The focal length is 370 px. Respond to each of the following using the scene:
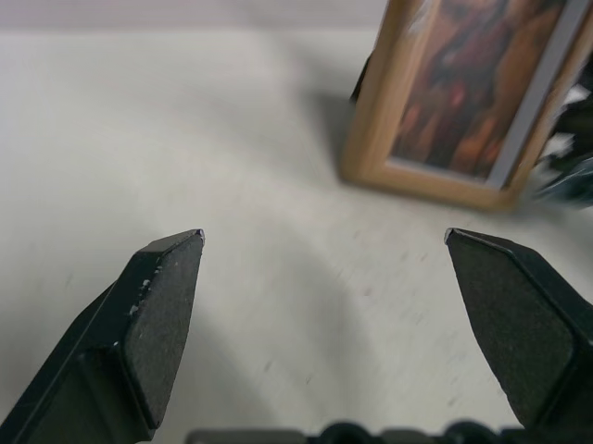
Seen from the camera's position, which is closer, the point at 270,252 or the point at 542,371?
the point at 542,371

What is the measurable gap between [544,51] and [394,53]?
0.084m

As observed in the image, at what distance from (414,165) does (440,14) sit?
0.074m

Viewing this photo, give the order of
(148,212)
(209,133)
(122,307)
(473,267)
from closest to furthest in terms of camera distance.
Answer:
(122,307), (473,267), (148,212), (209,133)

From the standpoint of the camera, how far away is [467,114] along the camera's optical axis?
194mm

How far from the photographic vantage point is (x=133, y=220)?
13.5cm

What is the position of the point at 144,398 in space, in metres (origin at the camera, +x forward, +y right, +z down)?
(0.065, -0.027, 0.032)

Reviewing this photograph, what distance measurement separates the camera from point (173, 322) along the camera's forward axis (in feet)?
0.262

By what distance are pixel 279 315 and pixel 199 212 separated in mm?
53

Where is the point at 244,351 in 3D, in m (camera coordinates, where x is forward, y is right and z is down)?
(0.119, -0.017, 0.042)

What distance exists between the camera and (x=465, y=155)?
0.203 m

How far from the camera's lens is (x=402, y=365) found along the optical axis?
0.436 feet

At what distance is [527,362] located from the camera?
7.0 cm

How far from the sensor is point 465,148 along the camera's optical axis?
20.1 centimetres

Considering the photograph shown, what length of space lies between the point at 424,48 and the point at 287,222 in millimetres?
109

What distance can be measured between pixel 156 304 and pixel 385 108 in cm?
15.3

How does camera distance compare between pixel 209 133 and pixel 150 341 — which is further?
pixel 209 133

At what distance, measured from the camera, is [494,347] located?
3.18 inches

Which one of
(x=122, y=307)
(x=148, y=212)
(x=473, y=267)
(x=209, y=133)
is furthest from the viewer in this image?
(x=209, y=133)

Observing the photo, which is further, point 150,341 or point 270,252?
point 270,252

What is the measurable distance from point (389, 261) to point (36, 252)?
0.137 meters

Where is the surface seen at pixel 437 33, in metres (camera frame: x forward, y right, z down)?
(0.176, 0.069, -0.093)

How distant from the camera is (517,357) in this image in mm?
73
